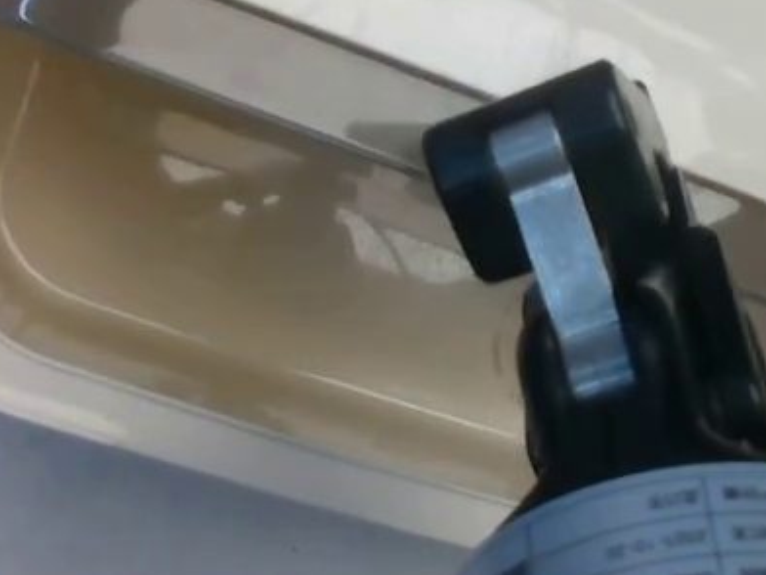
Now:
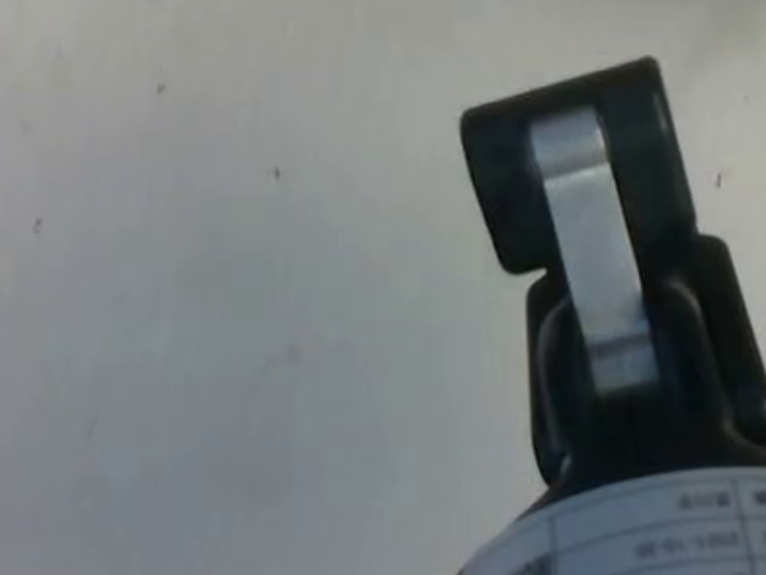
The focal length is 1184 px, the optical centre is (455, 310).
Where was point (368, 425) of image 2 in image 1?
out of view
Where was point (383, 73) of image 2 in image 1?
out of view
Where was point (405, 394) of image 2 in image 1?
out of view
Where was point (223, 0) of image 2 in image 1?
out of view
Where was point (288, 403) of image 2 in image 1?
out of view
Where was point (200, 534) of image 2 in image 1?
out of view
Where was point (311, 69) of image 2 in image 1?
out of view
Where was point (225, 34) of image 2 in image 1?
out of view
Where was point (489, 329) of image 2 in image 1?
out of view
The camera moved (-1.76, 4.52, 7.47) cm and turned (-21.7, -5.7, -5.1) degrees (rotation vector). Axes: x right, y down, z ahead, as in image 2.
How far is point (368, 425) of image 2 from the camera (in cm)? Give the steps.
Match in image 1: out of view, so can't triangulate
Depth ~ 55.6 cm
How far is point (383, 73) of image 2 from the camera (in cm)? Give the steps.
Match in image 1: out of view, so can't triangulate
Depth ~ 47.8 cm
